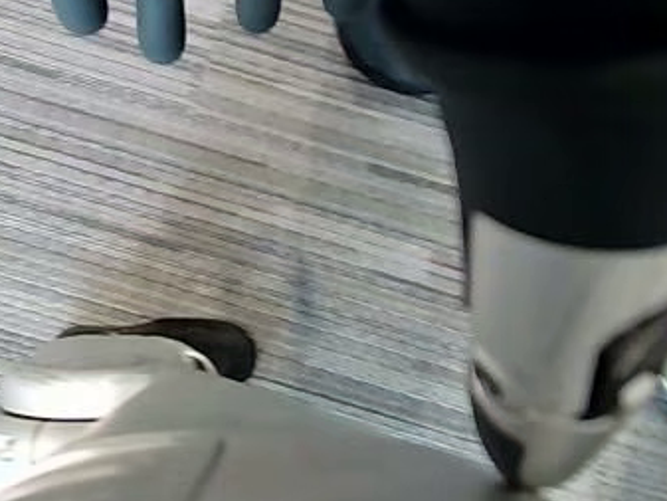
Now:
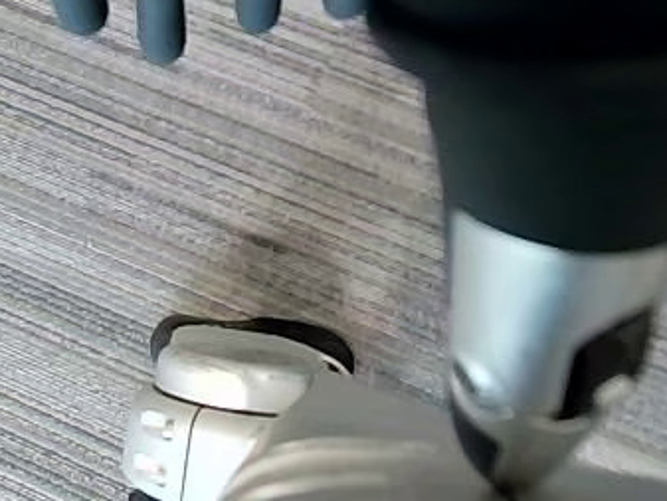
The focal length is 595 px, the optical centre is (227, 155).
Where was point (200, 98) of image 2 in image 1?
[82, 102]
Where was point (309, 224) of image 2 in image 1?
[204, 220]
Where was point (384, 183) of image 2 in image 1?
[272, 171]
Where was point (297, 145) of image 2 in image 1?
[185, 142]
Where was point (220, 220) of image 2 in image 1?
[113, 225]
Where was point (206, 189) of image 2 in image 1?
[96, 194]
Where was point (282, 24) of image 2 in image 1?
hidden
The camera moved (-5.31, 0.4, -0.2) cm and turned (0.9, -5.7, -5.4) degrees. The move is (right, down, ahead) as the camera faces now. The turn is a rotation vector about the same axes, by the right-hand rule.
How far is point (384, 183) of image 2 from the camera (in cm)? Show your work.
Same point in image 1: (272, 171)
Lens distortion: small
Corrected for the turn = (272, 171) rotated by (-0.9, 5.7, 5.4) degrees = (330, 188)
Disparity in x = 330 - 384 = -54 px
Pixels from centre = 330 - 227 = 103 px
Depth = (focal length · move right - pixels from centre · move ahead) / disparity = (595 · (-5.31) - 103 · (-0.2)) / (-54) = (-3159.45 - (-20.6)) / (-54) = -3138.85 / (-54) = 58.1 cm
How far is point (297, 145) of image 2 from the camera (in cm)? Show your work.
Same point in image 1: (185, 142)
Lens distortion: small
Corrected for the turn = (185, 142) rotated by (-0.9, 5.7, 5.4) degrees = (245, 150)
Disparity in x = 245 - 297 = -52 px
Pixels from centre = 245 - 227 = 18 px
Depth = (focal length · move right - pixels from centre · move ahead) / disparity = (595 · (-5.31) - 18 · (-0.2)) / (-52) = (-3159.45 - (-3.6)) / (-52) = -3155.85 / (-52) = 60.7 cm
